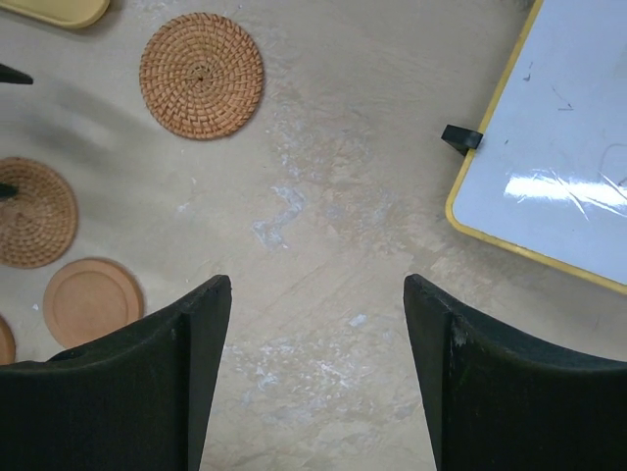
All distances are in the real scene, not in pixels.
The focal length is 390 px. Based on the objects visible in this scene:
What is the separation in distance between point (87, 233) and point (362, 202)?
251 millimetres

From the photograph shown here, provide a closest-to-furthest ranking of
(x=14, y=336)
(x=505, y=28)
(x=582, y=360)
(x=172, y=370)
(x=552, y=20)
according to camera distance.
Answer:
(x=582, y=360) → (x=172, y=370) → (x=552, y=20) → (x=505, y=28) → (x=14, y=336)

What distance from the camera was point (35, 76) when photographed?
33.7 centimetres

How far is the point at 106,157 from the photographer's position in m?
0.34

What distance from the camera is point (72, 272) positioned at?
344mm

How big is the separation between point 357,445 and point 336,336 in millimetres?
108

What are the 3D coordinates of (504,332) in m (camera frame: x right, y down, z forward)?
(0.043, 0.021, 0.089)

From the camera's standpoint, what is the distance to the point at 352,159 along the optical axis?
34.1cm

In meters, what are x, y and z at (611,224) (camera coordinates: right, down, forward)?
(0.199, -0.011, 0.259)

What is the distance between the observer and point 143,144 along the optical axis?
340mm

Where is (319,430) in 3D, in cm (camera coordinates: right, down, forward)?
(0.0, 17.8, 35.9)

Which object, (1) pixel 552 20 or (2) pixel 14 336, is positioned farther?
(2) pixel 14 336

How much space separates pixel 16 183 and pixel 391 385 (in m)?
0.39

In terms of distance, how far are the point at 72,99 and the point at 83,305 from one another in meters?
0.18

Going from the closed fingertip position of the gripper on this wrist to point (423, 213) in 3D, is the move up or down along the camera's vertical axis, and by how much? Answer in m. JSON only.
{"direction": "up", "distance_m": 0.040}

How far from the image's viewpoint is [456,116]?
337 mm

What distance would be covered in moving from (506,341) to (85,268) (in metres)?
0.36

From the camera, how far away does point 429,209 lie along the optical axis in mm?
344

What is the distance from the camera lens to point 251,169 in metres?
0.34

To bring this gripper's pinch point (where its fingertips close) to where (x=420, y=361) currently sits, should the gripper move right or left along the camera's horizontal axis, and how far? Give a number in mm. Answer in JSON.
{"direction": "right", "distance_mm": 34}

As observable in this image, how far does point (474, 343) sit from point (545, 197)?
24.6 centimetres

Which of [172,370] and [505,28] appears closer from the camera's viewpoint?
[172,370]

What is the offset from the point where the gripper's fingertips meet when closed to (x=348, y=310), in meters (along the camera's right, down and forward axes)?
(0.027, 0.048, 0.201)

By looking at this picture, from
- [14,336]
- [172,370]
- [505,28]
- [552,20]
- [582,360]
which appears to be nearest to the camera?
[582,360]

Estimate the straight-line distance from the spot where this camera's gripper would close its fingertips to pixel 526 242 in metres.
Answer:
0.21

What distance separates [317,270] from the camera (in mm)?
348

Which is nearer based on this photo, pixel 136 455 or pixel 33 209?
pixel 136 455
